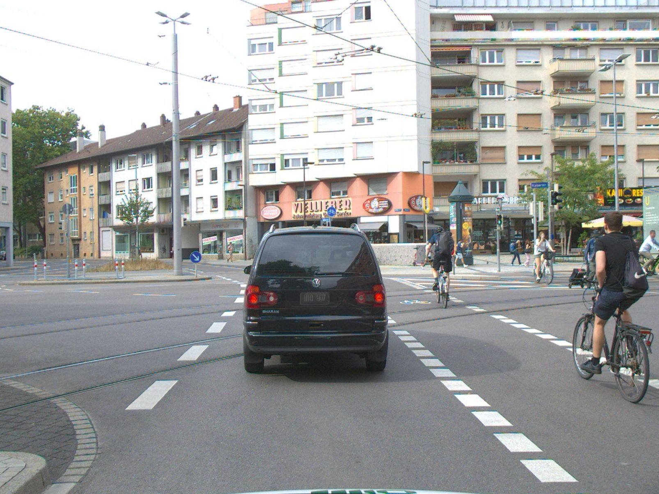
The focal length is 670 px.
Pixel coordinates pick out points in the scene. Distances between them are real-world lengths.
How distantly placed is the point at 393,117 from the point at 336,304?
49.2m

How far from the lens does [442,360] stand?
8.88 meters

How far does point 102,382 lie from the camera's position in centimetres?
760

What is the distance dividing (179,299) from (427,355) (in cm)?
1196

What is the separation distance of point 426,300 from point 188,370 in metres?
10.0

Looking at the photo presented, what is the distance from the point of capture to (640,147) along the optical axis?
59.6 m

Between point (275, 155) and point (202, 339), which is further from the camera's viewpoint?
point (275, 155)

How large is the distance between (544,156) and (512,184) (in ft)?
12.1

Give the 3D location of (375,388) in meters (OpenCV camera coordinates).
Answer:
(0.50, 1.47, 7.28)

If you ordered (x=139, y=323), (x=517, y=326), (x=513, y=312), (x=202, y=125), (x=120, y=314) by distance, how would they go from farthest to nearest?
1. (x=202, y=125)
2. (x=120, y=314)
3. (x=513, y=312)
4. (x=139, y=323)
5. (x=517, y=326)

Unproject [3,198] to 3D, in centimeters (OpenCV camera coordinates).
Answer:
(-2815, -403, 5742)

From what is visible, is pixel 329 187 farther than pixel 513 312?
Yes

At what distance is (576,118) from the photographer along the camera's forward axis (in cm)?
5955

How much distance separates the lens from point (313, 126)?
61.1m

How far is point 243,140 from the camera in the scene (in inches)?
2614

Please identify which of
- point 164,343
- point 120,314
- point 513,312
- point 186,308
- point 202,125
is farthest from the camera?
point 202,125

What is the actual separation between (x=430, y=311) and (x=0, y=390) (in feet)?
31.8

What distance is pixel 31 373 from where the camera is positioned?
8462 mm

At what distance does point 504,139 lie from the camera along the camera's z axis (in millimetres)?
59003

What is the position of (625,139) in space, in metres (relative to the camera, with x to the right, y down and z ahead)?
(26.47, -9.20, 59.48)

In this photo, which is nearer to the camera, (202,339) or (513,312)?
(202,339)

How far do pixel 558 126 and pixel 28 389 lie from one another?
56.8 metres

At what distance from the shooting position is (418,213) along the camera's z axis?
56.4 meters
